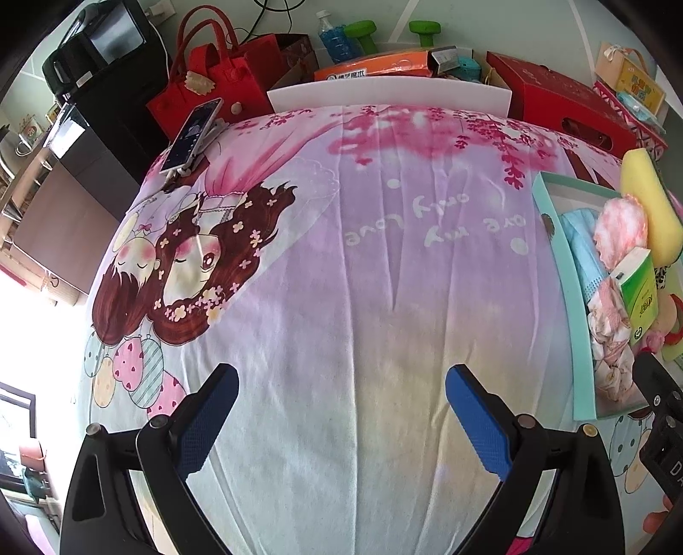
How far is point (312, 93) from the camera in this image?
1.117 ft

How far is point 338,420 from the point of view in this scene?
0.537ft

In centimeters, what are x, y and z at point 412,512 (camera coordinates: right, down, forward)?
(4.9, 14.7, 12.6)

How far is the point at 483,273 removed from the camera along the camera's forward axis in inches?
7.33

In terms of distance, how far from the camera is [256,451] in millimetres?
162

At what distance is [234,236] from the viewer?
250 millimetres

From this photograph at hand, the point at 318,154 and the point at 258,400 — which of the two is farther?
the point at 318,154

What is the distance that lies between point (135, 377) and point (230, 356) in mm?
133

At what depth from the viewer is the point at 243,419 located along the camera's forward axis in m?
0.174

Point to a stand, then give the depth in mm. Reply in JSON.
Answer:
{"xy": [208, 144], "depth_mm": 354}

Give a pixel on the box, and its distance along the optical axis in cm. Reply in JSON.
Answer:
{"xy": [559, 265], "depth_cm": 16.9}

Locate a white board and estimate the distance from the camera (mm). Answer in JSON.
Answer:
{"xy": [388, 94], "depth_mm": 318}

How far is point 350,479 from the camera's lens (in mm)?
144

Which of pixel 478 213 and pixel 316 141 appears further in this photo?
pixel 316 141

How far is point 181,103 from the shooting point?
1.198 feet

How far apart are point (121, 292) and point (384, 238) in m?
0.321

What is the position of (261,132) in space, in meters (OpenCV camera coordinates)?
(-0.121, -0.247, 0.334)

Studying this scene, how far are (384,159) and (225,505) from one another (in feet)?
1.198

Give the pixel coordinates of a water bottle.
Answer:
(333, 36)

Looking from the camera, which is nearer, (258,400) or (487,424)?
(487,424)

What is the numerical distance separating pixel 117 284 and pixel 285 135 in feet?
1.012
